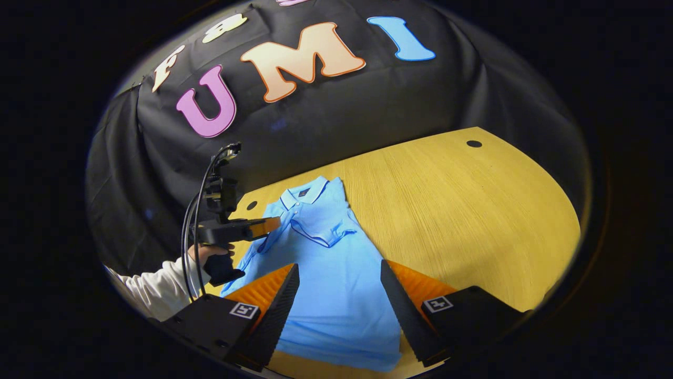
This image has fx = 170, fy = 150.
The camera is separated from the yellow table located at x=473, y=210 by 22.7 centimeters.
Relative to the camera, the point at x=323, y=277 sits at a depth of 24.2 centimeters.
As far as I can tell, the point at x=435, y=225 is 24.6 centimeters from the camera.
